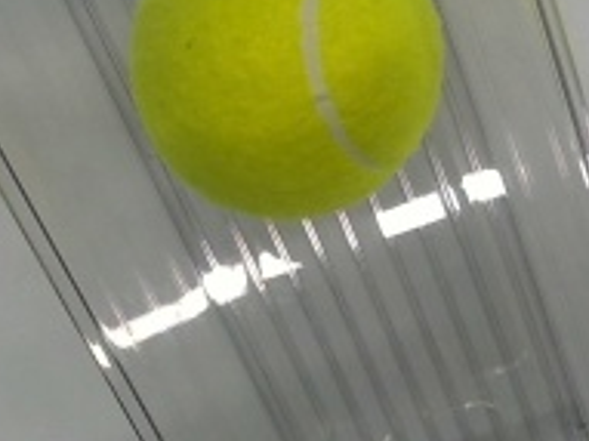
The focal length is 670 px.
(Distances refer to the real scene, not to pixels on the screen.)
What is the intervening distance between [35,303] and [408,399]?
0.12m

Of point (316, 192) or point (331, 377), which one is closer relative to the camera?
point (316, 192)

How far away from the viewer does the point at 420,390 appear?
0.21 meters

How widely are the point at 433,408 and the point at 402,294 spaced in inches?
1.62

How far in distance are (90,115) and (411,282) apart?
10.5 centimetres

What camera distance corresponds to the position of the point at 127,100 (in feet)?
0.60

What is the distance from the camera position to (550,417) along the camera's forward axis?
21.8 centimetres

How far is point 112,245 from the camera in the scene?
0.20 metres

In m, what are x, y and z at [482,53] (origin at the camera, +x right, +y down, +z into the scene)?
(0.051, -0.045, 0.180)

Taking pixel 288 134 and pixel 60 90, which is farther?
pixel 60 90

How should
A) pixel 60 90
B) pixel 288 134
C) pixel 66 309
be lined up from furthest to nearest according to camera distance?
pixel 66 309
pixel 60 90
pixel 288 134

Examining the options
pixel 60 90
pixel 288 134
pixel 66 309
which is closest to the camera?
pixel 288 134

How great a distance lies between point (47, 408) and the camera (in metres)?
0.21

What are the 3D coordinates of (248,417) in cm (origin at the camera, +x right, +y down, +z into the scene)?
(-1.5, 6.2, 21.7)

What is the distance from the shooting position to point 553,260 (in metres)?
0.20

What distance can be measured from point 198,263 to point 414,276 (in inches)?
2.53

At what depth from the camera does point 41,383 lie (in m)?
0.21

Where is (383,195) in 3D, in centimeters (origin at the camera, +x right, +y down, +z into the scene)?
(2.6, -0.7, 19.3)

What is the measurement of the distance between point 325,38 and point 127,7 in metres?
0.08

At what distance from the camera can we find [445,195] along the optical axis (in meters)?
0.19

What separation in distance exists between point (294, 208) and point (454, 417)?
0.11 meters

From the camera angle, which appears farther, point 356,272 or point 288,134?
point 356,272

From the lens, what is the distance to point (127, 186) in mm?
191
